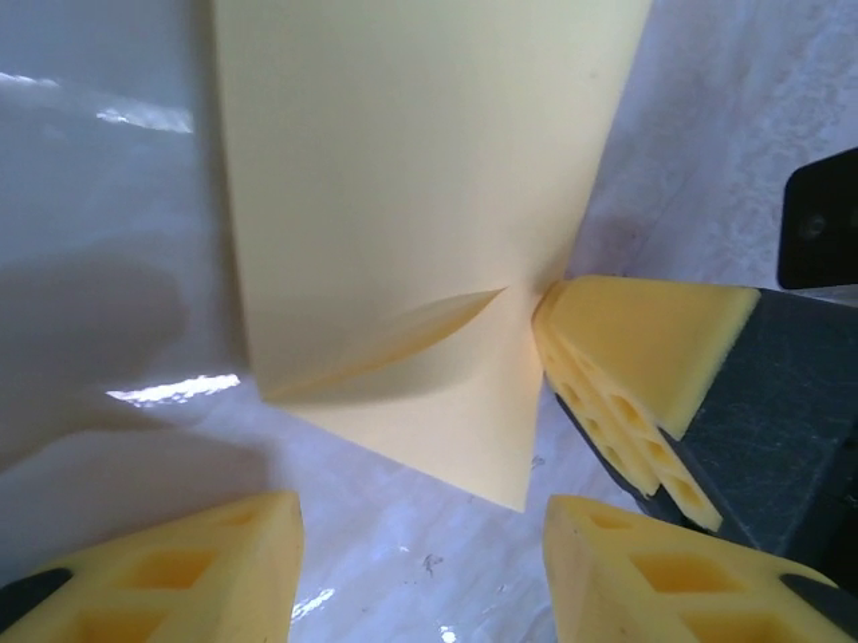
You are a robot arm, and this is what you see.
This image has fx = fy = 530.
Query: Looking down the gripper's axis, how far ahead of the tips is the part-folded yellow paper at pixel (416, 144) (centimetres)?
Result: 2.0 cm
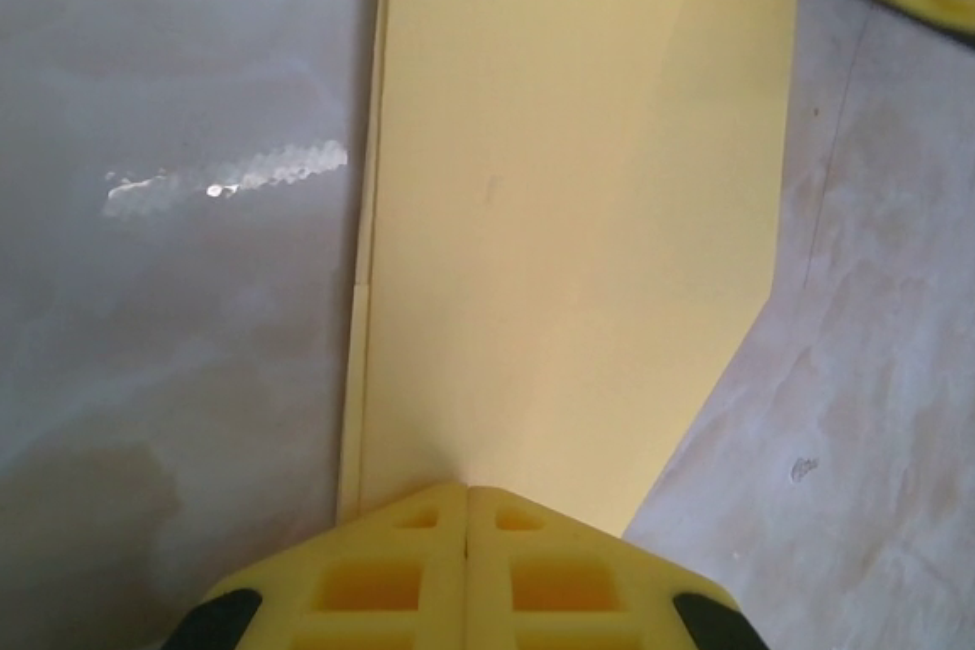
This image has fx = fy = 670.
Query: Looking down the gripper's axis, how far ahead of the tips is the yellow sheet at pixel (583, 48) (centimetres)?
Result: 3.5 cm
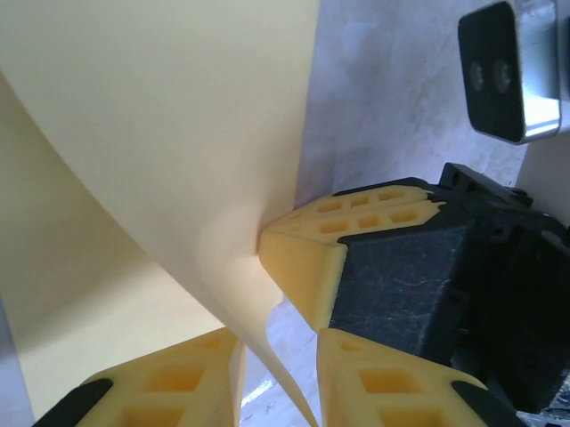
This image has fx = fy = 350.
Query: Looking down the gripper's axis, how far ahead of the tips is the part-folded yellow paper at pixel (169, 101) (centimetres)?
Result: 2.8 cm
